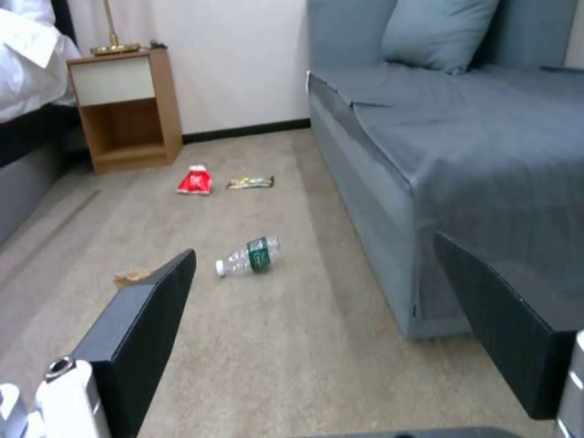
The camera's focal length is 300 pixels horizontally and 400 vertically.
Input: Tell me how far into the scene the bottle @ [248, 258] sits, measured from the camera.
Output: Around 83 cm
Input: Please estimate how far the bottle @ [248, 258] lies from the spot at [21, 160].
Output: Around 112 cm
Input: Please report how much more distance separates the camera from the spot at [251, 115] than from the spot at [311, 98].
Output: Around 48 cm
